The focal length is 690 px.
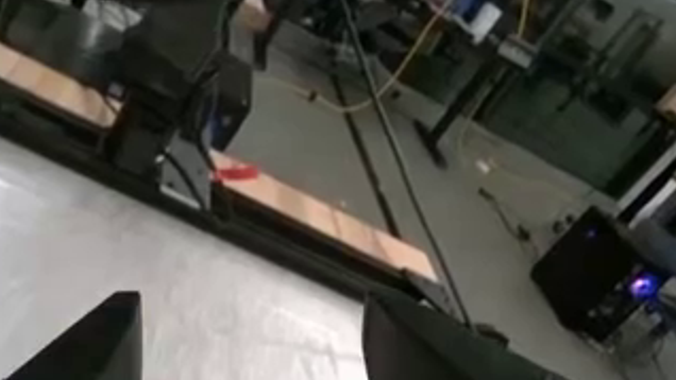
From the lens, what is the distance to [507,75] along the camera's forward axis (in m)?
5.084

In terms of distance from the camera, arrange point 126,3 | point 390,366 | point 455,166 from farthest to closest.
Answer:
point 455,166
point 126,3
point 390,366

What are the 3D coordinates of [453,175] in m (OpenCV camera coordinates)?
(0.723, -0.094, 4.763)

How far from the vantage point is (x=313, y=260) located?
2.242 feet

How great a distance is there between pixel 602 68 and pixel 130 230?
16.313ft

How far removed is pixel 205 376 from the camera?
47.1 cm

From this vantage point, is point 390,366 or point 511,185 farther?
point 511,185

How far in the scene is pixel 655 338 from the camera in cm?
387.1

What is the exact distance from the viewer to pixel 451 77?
495.9cm

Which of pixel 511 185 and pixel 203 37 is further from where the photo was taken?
pixel 511 185

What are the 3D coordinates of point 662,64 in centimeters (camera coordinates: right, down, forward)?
(209.3, -82.3, 510.6)

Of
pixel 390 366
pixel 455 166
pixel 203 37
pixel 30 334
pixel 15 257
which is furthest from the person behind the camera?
pixel 455 166

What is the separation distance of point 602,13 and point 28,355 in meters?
5.091

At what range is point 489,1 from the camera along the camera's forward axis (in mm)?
4621

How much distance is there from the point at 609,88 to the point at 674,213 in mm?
1437

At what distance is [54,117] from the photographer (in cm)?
60.2

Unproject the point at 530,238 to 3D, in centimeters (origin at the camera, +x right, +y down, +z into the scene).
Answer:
(110.8, 29.4, 441.3)

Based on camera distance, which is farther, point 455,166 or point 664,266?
point 455,166

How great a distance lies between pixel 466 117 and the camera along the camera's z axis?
204.14 inches

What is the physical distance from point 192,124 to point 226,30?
93 mm

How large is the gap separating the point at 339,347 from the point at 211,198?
0.594 ft

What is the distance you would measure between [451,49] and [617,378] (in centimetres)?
237.6

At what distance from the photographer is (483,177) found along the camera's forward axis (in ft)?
16.556
